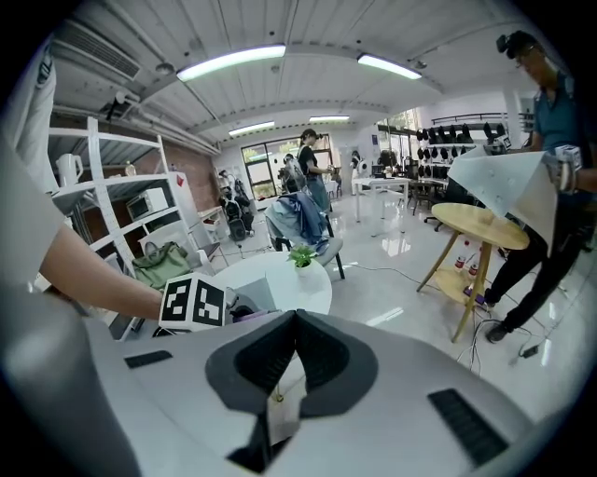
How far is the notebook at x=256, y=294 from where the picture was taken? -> 0.40 metres
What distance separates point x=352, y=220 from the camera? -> 2.66 metres
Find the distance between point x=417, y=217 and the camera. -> 2.20 metres
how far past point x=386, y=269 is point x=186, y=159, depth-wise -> 1.31 metres
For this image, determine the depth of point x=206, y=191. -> 3.51 metres
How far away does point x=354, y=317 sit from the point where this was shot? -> 0.95 metres
